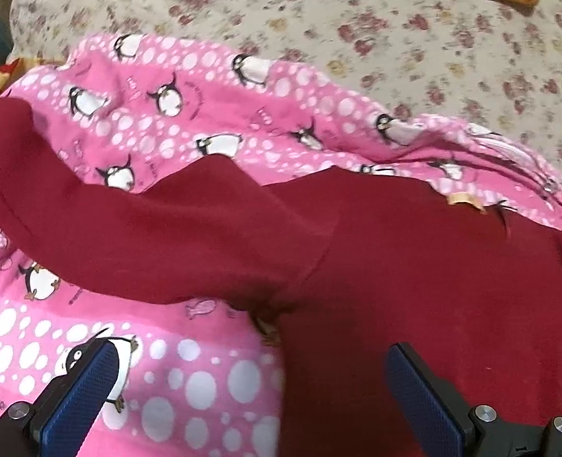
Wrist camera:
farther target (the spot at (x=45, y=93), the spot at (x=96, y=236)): spot at (x=45, y=93)
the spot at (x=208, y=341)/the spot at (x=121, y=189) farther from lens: spot at (x=121, y=189)
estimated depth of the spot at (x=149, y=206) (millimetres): 251
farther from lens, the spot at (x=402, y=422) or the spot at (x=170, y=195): spot at (x=170, y=195)
